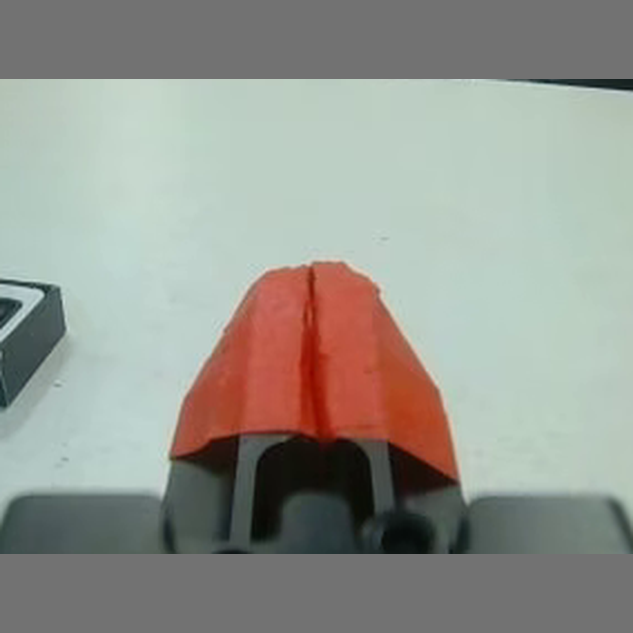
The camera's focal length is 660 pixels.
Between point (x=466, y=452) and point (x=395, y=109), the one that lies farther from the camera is point (x=395, y=109).
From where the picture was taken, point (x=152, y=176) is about 39.7 cm away.
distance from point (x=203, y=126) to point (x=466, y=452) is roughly 34.1 cm
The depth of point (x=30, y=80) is 54.5 cm.
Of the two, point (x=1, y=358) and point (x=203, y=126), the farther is point (x=203, y=126).
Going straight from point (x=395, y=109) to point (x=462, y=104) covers 6.5 cm.
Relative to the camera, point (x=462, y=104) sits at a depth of 56.5 cm.
